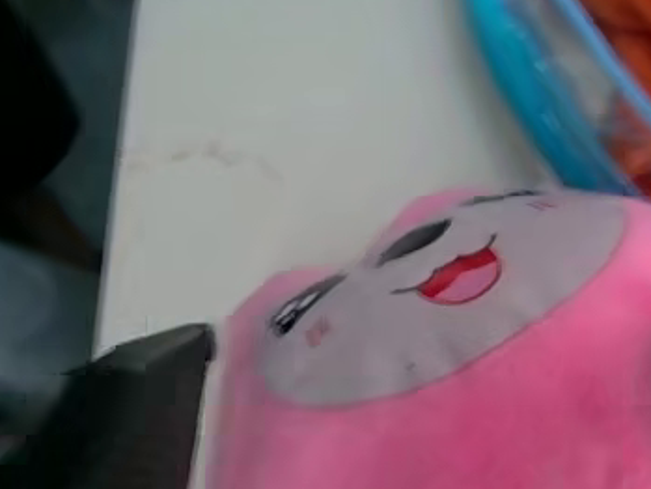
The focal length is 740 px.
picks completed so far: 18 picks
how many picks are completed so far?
18 picks
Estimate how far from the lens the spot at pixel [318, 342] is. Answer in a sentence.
The spot at pixel [318, 342] lies at roughly 11.1 cm from the camera.
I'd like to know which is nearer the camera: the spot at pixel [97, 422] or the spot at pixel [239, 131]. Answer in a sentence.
Comparing how far the spot at pixel [97, 422] and the spot at pixel [239, 131] are from the camera, the nearer is the spot at pixel [97, 422].
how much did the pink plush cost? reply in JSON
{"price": null, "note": "can't tell the price from a photo"}
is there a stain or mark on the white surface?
Yes, there's a faint brownish mark on it.
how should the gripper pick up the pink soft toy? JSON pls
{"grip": "pinch a fold of the soft body", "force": "gentle but firm enough not to slip", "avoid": "snagging the stitched face"}
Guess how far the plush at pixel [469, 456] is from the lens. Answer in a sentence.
From where the picture was taken, the plush at pixel [469, 456] is about 9.3 cm away.
